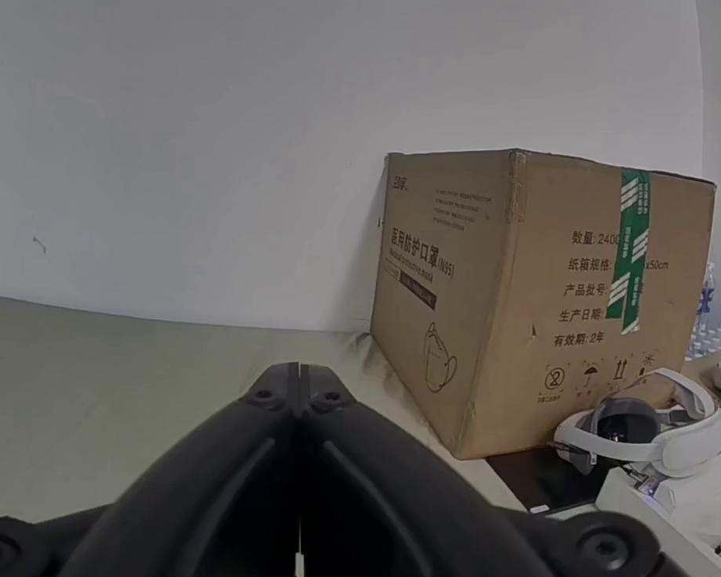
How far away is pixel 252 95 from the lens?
3.359 feet

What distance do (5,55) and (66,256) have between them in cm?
59.3

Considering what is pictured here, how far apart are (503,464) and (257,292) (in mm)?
752

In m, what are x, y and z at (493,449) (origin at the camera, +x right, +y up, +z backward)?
(0.227, -0.278, -0.721)

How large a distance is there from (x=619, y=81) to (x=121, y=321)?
1725mm

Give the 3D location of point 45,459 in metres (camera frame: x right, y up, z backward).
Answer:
(-0.414, -0.265, -0.495)

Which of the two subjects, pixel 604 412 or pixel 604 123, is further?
pixel 604 123

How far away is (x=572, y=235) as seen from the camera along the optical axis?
64.2cm

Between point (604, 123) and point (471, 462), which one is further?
point (604, 123)

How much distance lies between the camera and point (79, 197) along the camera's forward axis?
0.979 metres

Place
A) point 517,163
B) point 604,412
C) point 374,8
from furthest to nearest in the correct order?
1. point 374,8
2. point 604,412
3. point 517,163

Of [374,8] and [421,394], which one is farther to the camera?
[374,8]

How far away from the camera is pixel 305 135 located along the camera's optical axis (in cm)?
108.7

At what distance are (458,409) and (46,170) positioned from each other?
111.1cm

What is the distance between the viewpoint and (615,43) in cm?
123.4

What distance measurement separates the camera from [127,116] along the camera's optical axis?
0.955 metres

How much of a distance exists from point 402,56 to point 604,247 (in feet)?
2.482

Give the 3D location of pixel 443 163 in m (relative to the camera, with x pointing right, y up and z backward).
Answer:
(0.164, 0.235, -0.826)

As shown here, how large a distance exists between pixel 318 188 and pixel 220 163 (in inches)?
10.35

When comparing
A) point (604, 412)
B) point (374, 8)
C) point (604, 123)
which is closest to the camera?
point (604, 412)

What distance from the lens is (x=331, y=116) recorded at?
1088 millimetres

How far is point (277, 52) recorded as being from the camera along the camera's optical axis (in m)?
1.007

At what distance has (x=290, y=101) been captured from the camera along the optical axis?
1.052 metres
